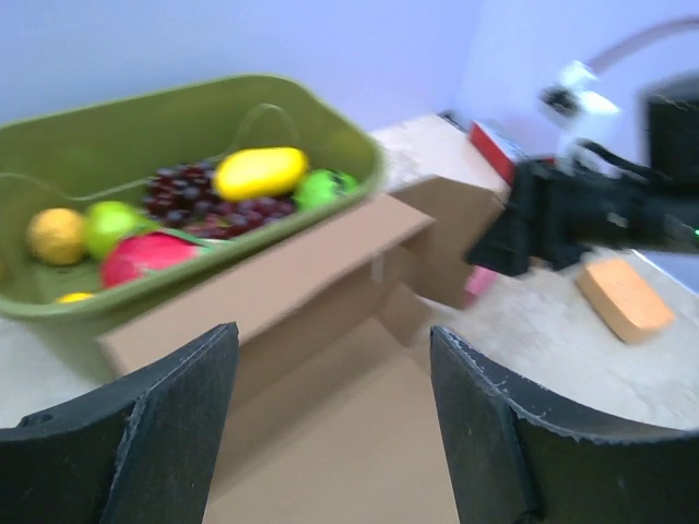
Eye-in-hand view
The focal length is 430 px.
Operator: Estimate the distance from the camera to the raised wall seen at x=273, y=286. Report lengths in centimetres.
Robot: 30.3 cm.
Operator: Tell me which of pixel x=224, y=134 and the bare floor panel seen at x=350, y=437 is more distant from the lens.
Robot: Pixel x=224, y=134.
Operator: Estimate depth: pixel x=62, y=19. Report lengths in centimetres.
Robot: 42.6 cm.
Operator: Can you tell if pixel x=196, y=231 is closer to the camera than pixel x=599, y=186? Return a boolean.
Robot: False
